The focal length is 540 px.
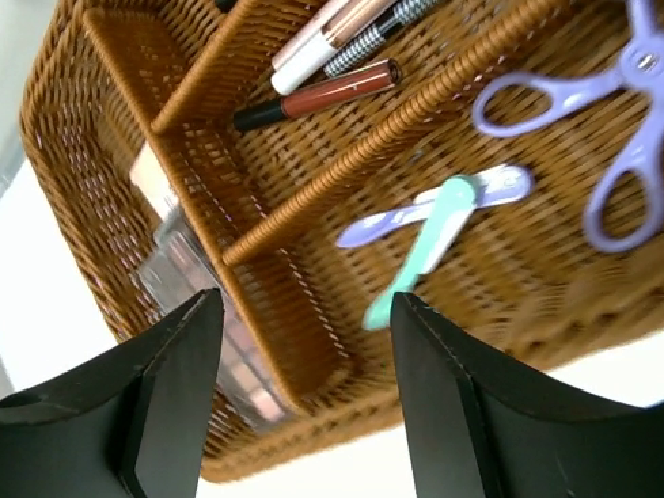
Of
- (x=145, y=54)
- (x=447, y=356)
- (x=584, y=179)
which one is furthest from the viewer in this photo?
(x=145, y=54)

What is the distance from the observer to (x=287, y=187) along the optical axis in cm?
30.8

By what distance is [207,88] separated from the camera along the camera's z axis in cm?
27.3

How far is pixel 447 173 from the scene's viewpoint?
0.251 m

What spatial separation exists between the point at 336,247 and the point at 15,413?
23.8cm

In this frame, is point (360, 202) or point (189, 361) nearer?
point (189, 361)

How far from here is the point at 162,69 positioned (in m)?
0.314

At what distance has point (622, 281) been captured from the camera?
0.188m

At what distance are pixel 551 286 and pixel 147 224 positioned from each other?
0.916 ft

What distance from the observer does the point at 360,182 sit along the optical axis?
0.867 feet

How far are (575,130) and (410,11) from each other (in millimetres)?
86

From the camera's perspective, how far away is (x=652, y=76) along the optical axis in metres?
0.180

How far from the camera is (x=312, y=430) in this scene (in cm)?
26.8

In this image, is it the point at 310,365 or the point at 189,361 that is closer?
the point at 189,361

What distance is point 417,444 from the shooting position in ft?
0.383

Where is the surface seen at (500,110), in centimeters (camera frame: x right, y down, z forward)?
(7.2, -5.9, 22.9)

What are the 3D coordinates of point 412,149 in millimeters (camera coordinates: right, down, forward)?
(38, -48, 257)

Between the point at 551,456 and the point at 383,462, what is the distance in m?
0.291

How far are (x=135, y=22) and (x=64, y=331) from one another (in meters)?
0.349

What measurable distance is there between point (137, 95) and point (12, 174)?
32.3cm

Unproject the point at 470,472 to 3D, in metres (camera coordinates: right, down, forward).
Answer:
(0.020, 0.032, 0.078)

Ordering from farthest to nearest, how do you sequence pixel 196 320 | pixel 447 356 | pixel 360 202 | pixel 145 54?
pixel 145 54
pixel 360 202
pixel 196 320
pixel 447 356

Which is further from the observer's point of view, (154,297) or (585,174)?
(154,297)
